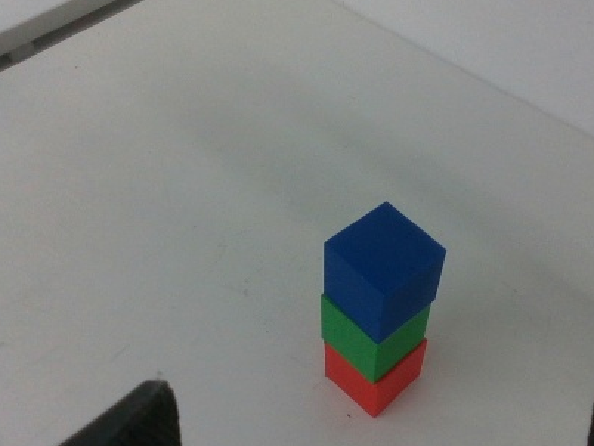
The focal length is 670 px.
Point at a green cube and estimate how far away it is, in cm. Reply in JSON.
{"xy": [371, 358], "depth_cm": 41.4}
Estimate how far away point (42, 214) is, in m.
0.575
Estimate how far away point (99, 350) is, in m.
0.498
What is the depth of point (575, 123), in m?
0.657
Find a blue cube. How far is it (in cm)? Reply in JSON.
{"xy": [384, 257], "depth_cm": 37.1}
